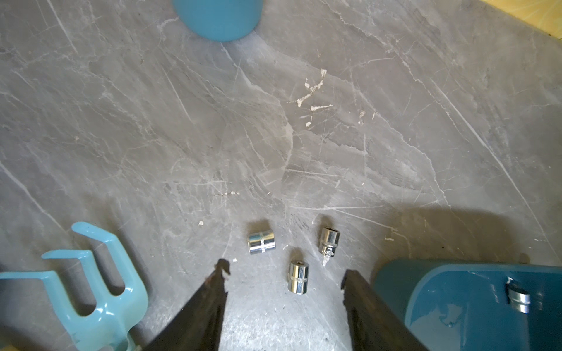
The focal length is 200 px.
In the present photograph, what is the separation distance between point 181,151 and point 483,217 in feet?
1.288

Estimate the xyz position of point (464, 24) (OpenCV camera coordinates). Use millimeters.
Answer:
(290, -216, 310)

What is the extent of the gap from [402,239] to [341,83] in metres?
0.196

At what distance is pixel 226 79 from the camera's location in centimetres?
22.3

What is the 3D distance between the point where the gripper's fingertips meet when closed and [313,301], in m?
0.145

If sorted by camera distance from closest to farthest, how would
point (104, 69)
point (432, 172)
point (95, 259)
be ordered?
point (95, 259) → point (104, 69) → point (432, 172)

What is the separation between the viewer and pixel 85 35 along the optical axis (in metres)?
0.200

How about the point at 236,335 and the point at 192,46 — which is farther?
the point at 192,46

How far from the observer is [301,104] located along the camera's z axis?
237 millimetres

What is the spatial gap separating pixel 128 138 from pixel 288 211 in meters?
0.177

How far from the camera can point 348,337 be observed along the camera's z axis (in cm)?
21.3

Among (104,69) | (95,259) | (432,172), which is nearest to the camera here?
(95,259)

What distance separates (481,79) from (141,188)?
18.98 inches

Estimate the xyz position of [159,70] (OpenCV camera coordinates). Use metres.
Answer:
(-0.131, -0.100, 0.210)

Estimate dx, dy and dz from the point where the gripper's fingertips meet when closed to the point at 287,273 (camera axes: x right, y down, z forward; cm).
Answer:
(0.6, 5.2, 11.5)

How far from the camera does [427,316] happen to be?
22.9 centimetres

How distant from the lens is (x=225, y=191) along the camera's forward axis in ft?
0.682

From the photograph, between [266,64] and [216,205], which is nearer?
[216,205]

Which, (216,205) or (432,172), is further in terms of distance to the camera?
(432,172)

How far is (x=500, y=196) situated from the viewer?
0.907ft

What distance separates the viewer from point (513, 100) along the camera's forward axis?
308 mm

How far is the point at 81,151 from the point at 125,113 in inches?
2.01

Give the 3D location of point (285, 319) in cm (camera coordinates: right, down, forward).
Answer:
(0.4, 14.5, 20.3)

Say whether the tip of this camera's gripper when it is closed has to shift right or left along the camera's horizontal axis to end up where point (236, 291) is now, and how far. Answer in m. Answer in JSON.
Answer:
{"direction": "left", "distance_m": 0.046}

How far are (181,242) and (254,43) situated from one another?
224 mm

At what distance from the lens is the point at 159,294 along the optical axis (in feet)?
0.606

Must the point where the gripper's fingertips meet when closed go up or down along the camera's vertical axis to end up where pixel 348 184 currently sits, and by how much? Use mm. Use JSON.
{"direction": "up", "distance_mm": 35}
